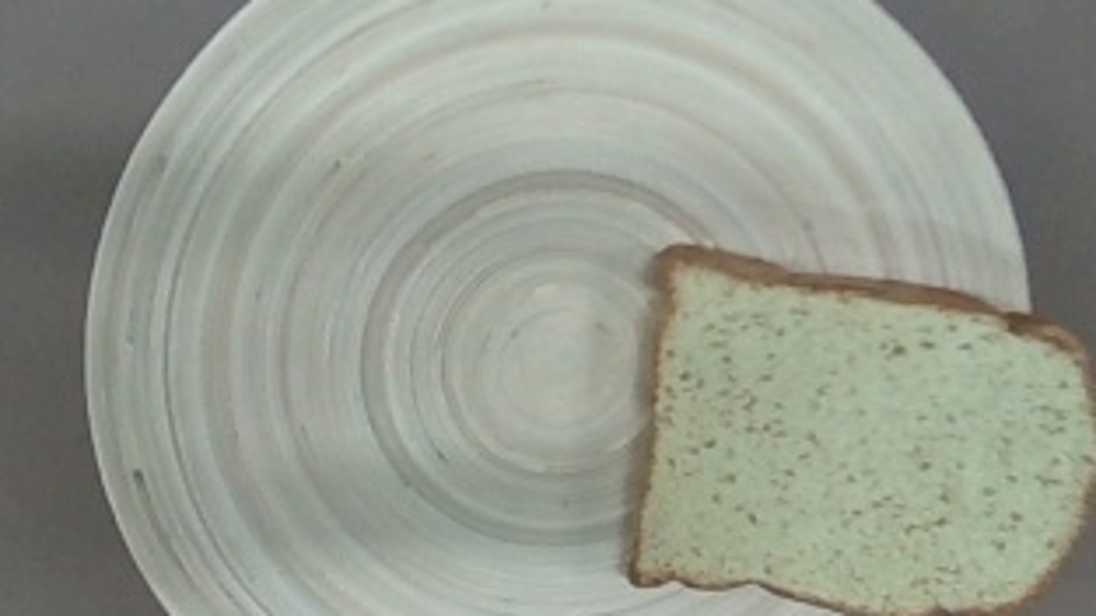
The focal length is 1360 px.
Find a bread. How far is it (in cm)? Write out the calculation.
Pixel: (866, 474)
Edge pixels: (842, 615), (890, 286)
Apparent size = √((890 - 842)² + (615 - 286)²) = 332 px
True size ≈ 11.0 cm
Distance from the camera = focal length × true size / apparent size = 1360 × 11.0 / 332 = 45.1 cm
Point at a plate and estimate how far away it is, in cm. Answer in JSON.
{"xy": [404, 537], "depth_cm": 47.2}
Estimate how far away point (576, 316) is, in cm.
45.2
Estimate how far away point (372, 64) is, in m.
0.403
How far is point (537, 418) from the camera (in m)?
0.464
